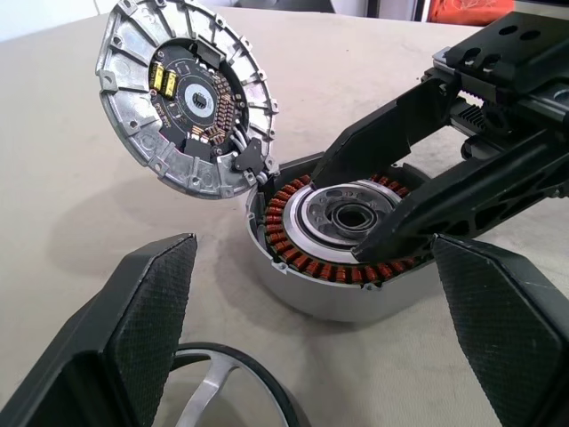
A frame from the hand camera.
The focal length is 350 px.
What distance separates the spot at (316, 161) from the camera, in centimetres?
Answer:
19.3
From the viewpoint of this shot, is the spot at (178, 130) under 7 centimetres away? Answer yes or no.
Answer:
no
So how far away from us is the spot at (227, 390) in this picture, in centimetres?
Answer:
13.0
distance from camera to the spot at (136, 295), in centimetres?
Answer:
6.6
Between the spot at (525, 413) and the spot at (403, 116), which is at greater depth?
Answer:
spot at (403, 116)
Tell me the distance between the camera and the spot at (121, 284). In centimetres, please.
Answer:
6.8
